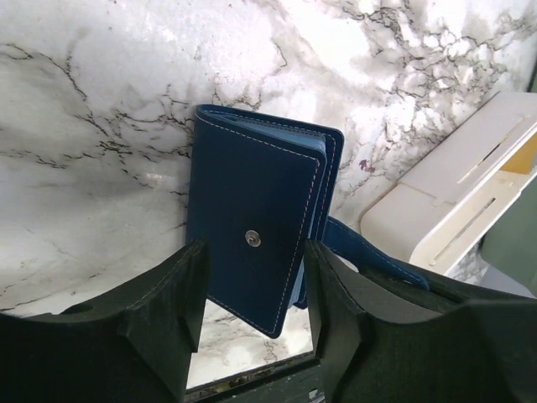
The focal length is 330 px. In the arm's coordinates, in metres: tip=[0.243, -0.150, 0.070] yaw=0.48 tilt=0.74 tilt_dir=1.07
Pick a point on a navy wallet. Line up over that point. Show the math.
Navy wallet: at (263, 170)
Spot straight below the gripper: (236, 231)
Gap right in the picture: about 0.010 m
Gap up in the picture: about 0.032 m
Picture right, in the arm's axes = (cos(yaw), sin(yaw)) = (cos(0.48), sin(0.48)) = (0.887, 0.462)
Picture up, in the arm's axes = (-sin(yaw), cos(yaw)) = (-0.462, 0.887)
Move = gap right * picture right + gap up * picture up = 0.010 * (0.887, 0.462) + 0.032 * (-0.462, 0.887) = (-0.006, 0.033) m
New position = tip + move = (0.243, -0.150) + (-0.006, 0.033) = (0.237, -0.117) m
Length of the move = sqrt((-0.006)^2 + 0.033^2) = 0.034 m
Lined up to begin with (within 0.02 m)? 0.034 >= 0.02, so no
